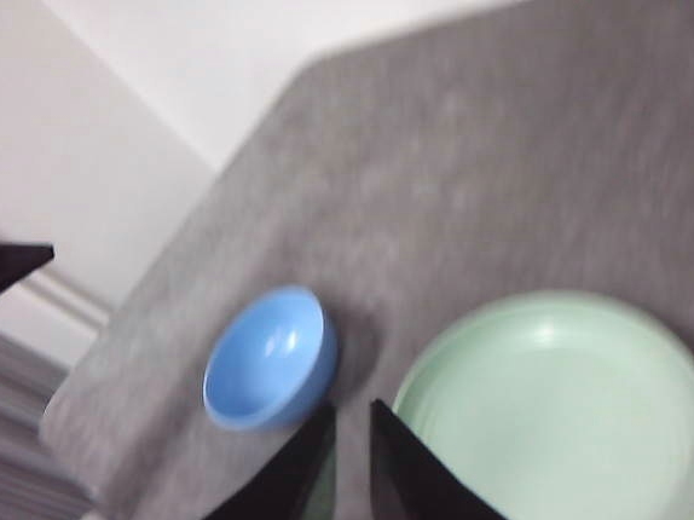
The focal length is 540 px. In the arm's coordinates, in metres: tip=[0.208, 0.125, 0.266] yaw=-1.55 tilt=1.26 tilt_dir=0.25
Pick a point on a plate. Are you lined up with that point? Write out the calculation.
Plate: pixel (560, 429)
Where the gripper would land, going straight down: below the image
Gap right in the image: about -0.005 m
Gap up in the image: about 0.120 m
Image right, in the arm's axes = (cos(yaw), sin(yaw)) = (cos(-1.55), sin(-1.55)) = (0.021, -1.000)
Image up, in the arm's axes = (-sin(yaw), cos(yaw)) = (1.000, 0.021)
Move = gap right * image right + gap up * image up = -0.005 * (0.021, -1.000) + 0.120 * (1.000, 0.021) = (0.120, 0.008) m
New position = tip + move = (0.208, 0.125) + (0.120, 0.008) = (0.328, 0.133) m
Distance to move = sqrt(0.120^2 + 0.008^2) = 0.120 m
Lined up (within 0.02 m)? 0.120 >= 0.02, so no
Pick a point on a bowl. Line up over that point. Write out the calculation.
Bowl: pixel (271, 358)
Where the gripper would land, going straight down: below the image
Gap right in the image: about -0.244 m
Gap up in the image: about 0.274 m
Image right, in the arm's axes = (cos(yaw), sin(yaw)) = (cos(-1.55), sin(-1.55)) = (0.021, -1.000)
Image up, in the arm's axes = (-sin(yaw), cos(yaw)) = (1.000, 0.021)
Move = gap right * image right + gap up * image up = -0.244 * (0.021, -1.000) + 0.274 * (1.000, 0.021) = (0.269, 0.250) m
New position = tip + move = (0.208, 0.125) + (0.269, 0.250) = (0.477, 0.375) m
Distance to move = sqrt(0.269^2 + 0.250^2) = 0.367 m
Lined up to begin with (within 0.02 m)? 0.367 >= 0.02, so no
